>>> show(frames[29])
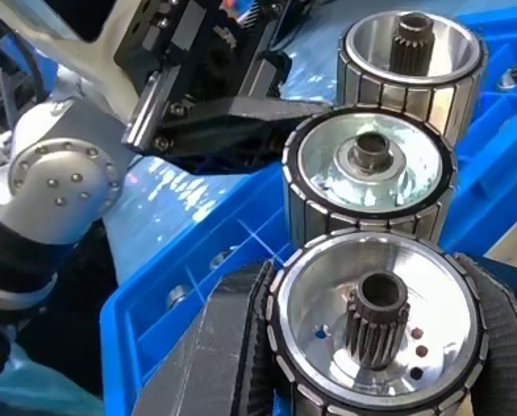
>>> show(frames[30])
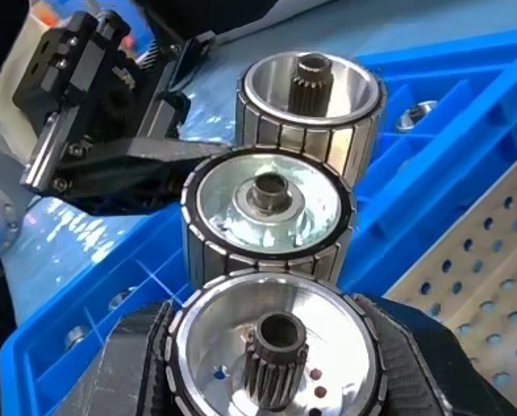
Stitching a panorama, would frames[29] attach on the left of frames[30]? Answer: yes
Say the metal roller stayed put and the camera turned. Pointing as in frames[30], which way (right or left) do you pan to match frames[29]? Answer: left
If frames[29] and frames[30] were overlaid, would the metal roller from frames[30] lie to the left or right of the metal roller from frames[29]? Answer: left
